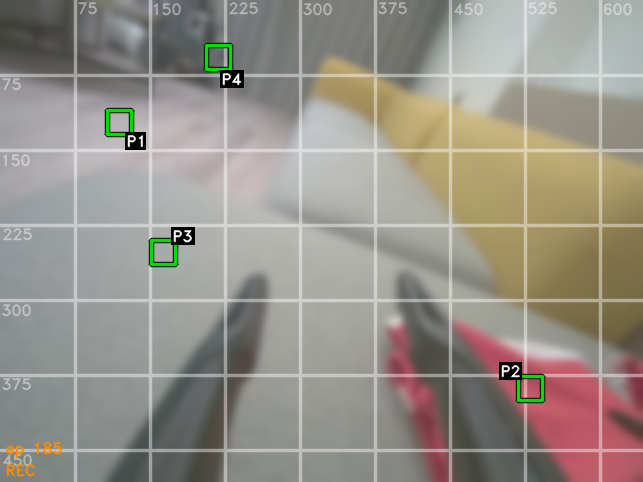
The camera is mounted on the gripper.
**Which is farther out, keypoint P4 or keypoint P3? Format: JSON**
{"value": "keypoint P4"}

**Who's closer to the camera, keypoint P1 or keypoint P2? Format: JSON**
{"value": "keypoint P2"}

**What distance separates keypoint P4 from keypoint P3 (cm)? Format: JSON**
{"value_cm": 322.8}

